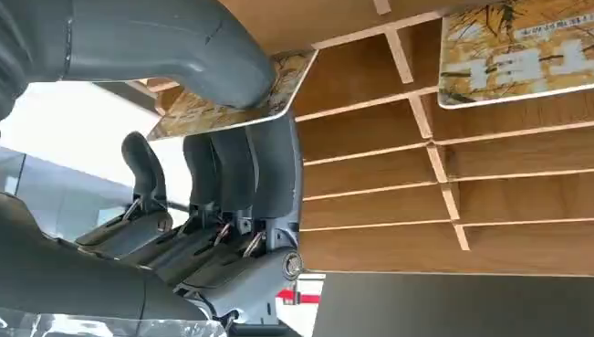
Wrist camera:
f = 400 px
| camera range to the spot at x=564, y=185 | 17.2 cm |
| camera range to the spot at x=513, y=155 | 16.2 cm |
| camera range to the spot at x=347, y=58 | 16.0 cm |
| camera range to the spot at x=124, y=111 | 32.3 cm |
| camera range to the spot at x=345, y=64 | 16.0 cm |
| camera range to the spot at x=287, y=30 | 14.0 cm |
